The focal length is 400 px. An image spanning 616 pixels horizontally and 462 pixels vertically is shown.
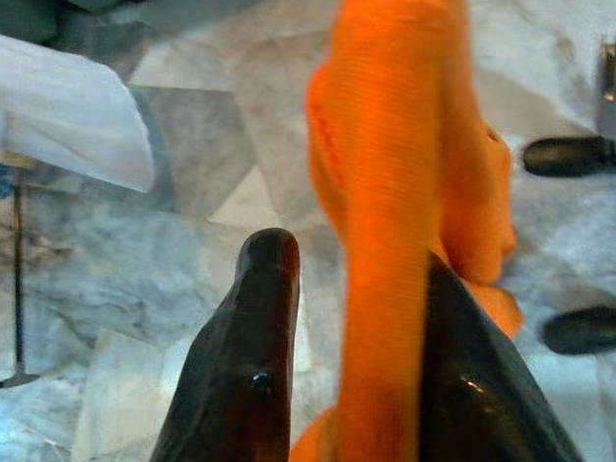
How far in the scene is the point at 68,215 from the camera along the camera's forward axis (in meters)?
1.005

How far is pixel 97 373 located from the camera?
92.1 centimetres

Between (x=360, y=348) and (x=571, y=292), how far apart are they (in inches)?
27.08

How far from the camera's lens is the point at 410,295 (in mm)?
61

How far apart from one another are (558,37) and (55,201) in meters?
1.171

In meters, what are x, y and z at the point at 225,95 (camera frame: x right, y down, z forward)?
(-0.187, -0.307, 0.891)

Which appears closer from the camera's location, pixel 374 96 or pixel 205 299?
pixel 374 96

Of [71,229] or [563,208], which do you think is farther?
[71,229]

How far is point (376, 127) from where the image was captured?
0.200 ft

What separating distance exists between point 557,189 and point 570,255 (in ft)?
0.353

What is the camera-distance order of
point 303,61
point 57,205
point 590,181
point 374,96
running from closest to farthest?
point 374,96, point 590,181, point 303,61, point 57,205

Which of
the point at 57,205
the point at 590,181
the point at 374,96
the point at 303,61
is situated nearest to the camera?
the point at 374,96

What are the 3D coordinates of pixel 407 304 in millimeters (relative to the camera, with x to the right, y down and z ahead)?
(15, 11, 60)

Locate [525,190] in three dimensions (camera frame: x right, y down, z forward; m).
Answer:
(0.360, -0.067, 0.651)

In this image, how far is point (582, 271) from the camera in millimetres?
610

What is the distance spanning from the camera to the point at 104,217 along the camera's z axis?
0.964 meters

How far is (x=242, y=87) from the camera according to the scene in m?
0.880

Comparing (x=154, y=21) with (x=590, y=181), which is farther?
(x=154, y=21)

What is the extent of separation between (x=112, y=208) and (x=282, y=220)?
1.465ft

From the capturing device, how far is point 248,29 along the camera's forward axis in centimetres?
89.0

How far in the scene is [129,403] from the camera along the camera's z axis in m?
0.882

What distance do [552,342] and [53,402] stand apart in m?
1.076

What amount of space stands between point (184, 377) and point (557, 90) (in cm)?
78.8
